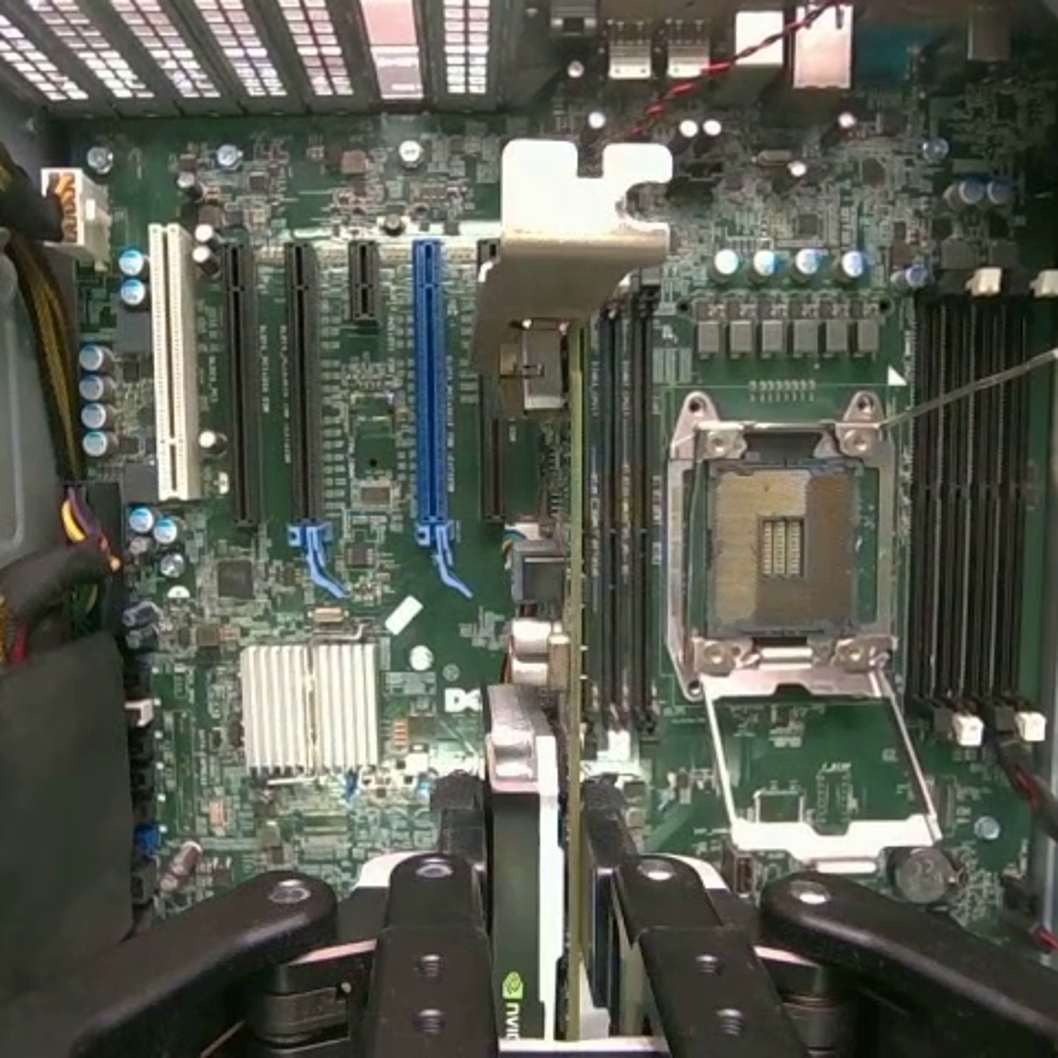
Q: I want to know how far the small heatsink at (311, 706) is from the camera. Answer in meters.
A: 0.288 m
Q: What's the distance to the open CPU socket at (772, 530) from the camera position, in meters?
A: 0.288 m
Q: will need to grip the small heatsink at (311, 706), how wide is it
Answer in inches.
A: 1.7 in
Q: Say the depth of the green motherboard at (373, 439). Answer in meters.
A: 0.286 m
